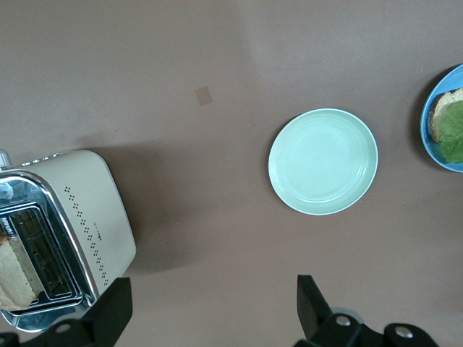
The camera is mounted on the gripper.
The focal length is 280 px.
Question: What vertical offset, in the gripper frame, lies between the bread slice @ (22, 285) and the gripper's approach axis? A rough figure will do. Reply in plain English.
Answer: The up/down move of the end effector in its own frame that lines it up with the bread slice @ (22, 285) is 11 cm down.

Question: Robot self-check: advance 13 cm in gripper direction; still short of the toaster @ (61, 207)?
Answer: Yep.

Question: Can you see if the bread slice @ (22, 285) is left of the fingertips?
Answer: Yep.

Question: Give the horizontal offset in the image from the fingertips to the toaster @ (61, 207). A rough figure will do. Reply in plain English.
Answer: The left/right displacement of the toaster @ (61, 207) relative to the tool tip is 22 cm to the left.

